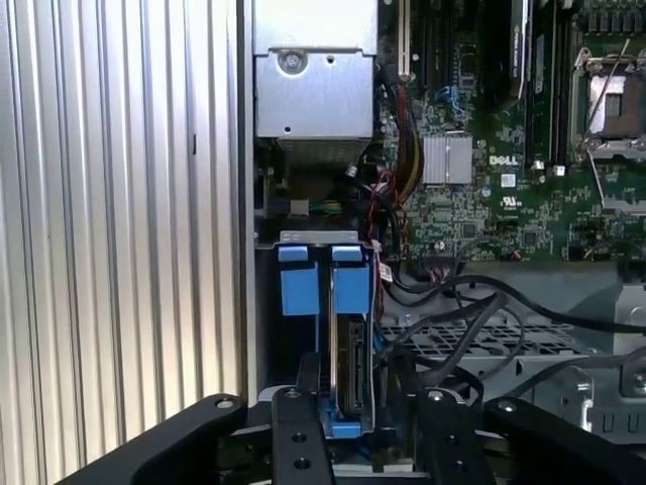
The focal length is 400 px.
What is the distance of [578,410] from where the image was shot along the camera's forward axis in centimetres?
24.1

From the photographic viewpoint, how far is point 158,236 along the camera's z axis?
373 mm

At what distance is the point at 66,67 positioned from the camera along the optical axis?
0.358 metres

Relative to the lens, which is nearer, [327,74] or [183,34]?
[327,74]

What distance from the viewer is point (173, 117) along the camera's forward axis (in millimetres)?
367

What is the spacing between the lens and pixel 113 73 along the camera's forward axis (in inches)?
14.20

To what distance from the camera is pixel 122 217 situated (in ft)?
1.213

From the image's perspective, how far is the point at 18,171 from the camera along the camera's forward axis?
364 mm

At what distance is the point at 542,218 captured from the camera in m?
0.371

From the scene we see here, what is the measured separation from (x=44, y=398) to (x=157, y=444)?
0.376m

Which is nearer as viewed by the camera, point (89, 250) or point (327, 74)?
point (327, 74)

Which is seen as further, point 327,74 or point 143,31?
point 143,31

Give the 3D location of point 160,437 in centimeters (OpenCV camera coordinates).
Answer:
(-3.8, 4.4, 9.3)

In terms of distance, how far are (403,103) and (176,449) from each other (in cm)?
26.6

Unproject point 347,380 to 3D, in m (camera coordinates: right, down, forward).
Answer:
(0.015, 0.079, 0.238)

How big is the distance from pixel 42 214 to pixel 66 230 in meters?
0.025

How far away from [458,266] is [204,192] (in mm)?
249
